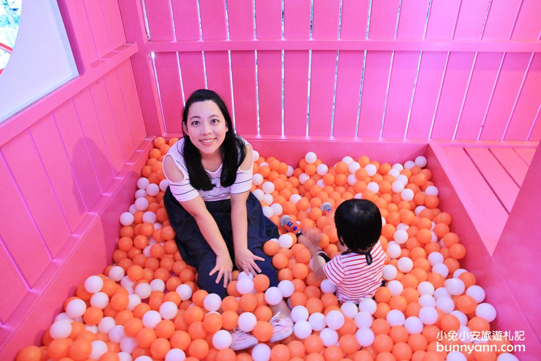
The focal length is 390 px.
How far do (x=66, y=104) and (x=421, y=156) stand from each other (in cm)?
212

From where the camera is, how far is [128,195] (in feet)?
7.64

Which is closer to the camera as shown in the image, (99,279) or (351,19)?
(99,279)

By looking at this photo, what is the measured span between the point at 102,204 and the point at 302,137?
1326 millimetres

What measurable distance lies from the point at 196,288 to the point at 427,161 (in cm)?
169

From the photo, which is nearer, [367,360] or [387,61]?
[367,360]

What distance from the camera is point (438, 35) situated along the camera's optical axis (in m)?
2.29

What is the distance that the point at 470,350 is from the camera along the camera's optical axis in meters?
1.53

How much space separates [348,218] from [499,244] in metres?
0.74

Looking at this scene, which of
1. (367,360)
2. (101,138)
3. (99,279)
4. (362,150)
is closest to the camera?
(367,360)

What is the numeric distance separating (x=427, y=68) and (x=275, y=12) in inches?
38.4

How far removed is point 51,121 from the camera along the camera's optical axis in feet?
5.56

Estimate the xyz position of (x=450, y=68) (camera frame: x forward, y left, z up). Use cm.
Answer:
(238, -109, 68)

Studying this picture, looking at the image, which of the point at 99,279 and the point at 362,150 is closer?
the point at 99,279

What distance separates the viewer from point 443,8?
2.21 m

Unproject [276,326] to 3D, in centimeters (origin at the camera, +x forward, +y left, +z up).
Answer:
(163, -2, -61)

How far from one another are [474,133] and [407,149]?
17.4 inches

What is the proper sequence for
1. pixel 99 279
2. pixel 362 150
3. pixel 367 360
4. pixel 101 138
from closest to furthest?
pixel 367 360, pixel 99 279, pixel 101 138, pixel 362 150

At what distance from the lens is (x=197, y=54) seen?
8.03ft

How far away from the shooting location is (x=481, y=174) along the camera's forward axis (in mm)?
2285

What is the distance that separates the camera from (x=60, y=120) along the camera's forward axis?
176cm

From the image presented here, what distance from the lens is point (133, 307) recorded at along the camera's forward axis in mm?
1773

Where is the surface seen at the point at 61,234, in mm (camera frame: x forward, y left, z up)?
(1781, 946, -243)
